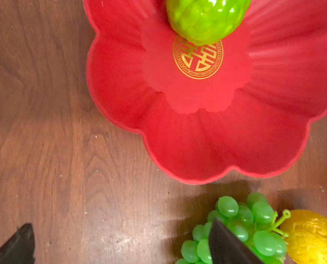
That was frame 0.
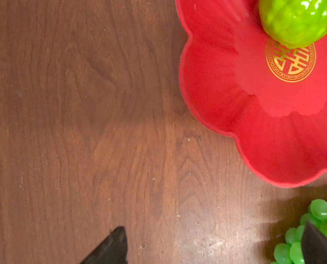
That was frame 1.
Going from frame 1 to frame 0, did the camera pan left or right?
Right
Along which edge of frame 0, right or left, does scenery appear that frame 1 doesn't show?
Right
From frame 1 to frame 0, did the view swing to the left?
No
